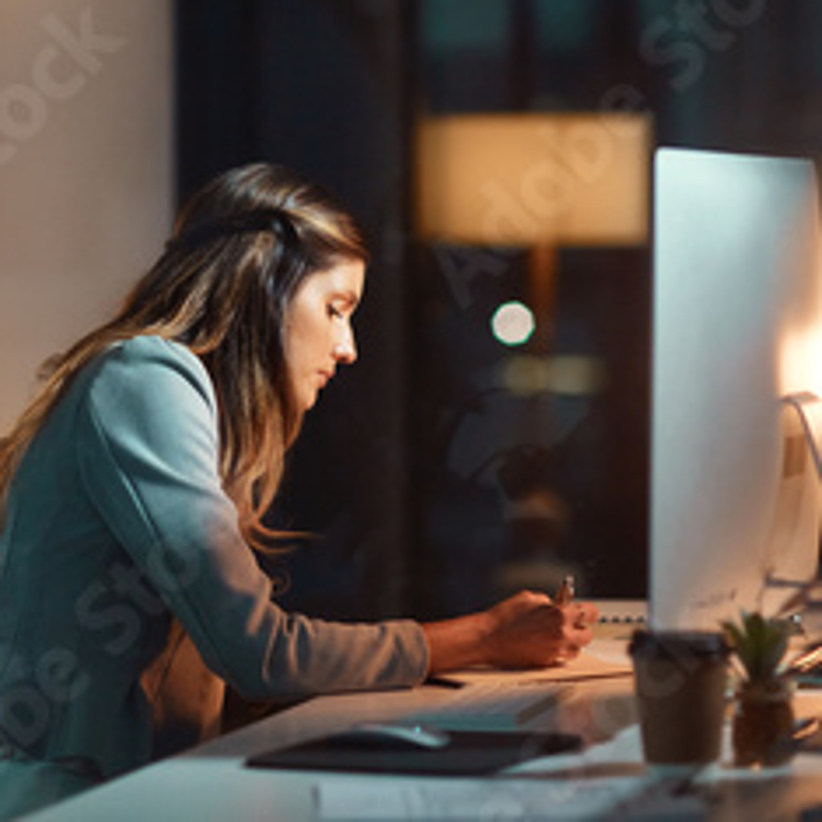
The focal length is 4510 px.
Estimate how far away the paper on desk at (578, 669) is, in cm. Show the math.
Edges: (455, 677), (628, 657)
Actual size ≈ 17.7 cm
Size in the image = √((628 - 455)² + (677 - 657)²) = 174 px
Depth = focal length · actual size / size in the image = 4510 · 17.7 / 174 = 458.8 cm
